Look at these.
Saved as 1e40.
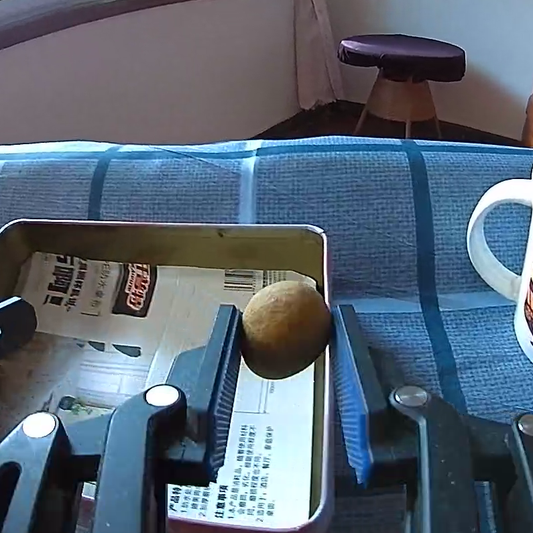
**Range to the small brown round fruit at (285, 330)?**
4.2 inches.

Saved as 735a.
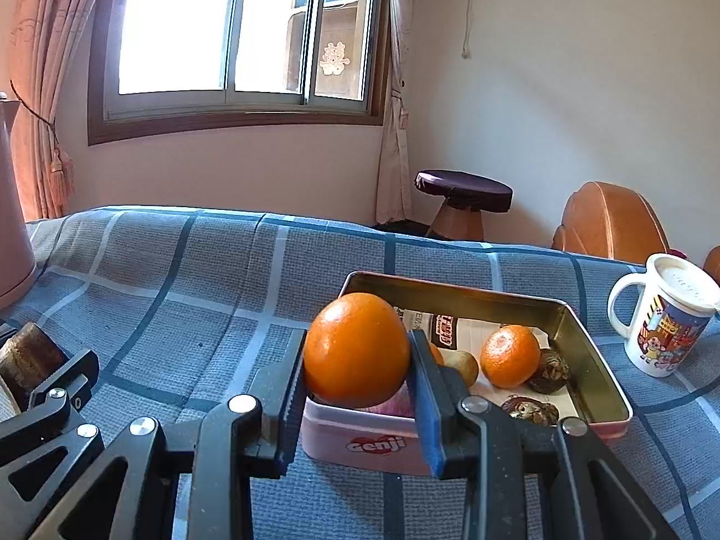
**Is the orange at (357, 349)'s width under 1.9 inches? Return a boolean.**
True

